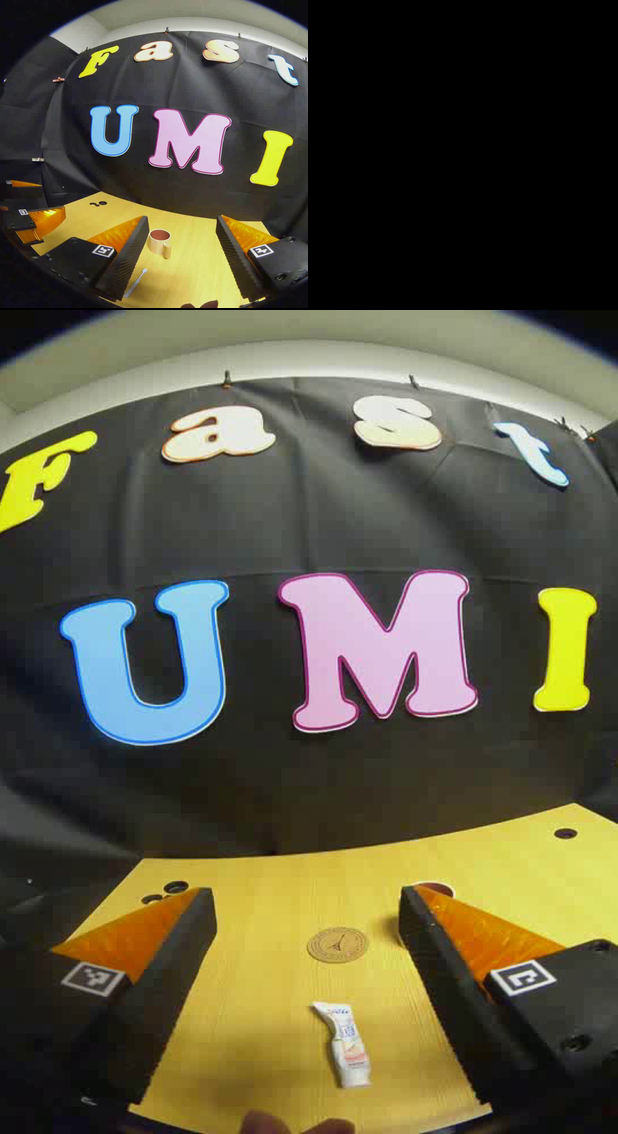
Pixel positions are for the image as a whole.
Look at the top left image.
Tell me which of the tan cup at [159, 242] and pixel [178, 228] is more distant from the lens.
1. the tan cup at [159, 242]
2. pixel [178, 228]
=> 2. pixel [178, 228]
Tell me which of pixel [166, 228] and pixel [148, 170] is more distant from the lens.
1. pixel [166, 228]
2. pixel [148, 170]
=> 2. pixel [148, 170]
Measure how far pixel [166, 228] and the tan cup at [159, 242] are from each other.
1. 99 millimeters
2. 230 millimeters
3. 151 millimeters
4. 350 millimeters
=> 2. 230 millimeters
